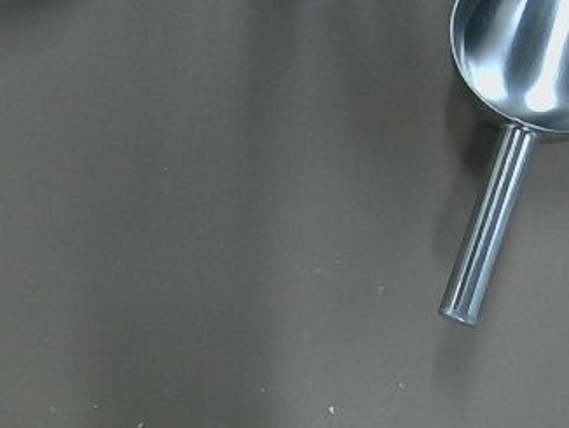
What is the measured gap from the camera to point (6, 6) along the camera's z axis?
0.44 metres

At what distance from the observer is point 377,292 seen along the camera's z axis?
41.2 centimetres

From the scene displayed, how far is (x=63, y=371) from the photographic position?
423mm

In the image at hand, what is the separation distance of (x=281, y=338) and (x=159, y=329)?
6.3cm

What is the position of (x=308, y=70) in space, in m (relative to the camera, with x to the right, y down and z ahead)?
(0.013, -0.075, 0.424)

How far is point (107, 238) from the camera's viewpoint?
0.43 metres

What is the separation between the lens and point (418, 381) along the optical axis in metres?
0.41

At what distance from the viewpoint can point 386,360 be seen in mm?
409

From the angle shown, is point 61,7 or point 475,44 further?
point 61,7

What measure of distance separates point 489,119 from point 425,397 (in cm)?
14.4

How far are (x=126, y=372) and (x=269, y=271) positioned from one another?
89 millimetres

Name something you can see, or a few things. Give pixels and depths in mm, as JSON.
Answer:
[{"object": "steel scoop", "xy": [555, 13], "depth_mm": 392}]

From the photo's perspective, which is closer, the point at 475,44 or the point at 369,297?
the point at 475,44

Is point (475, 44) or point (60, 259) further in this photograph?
point (60, 259)

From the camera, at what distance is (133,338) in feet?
1.38

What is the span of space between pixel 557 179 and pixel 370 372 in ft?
0.46

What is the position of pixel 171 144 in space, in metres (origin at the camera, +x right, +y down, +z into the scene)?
(-0.058, -0.036, 0.427)

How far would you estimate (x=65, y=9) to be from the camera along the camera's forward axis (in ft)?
1.44
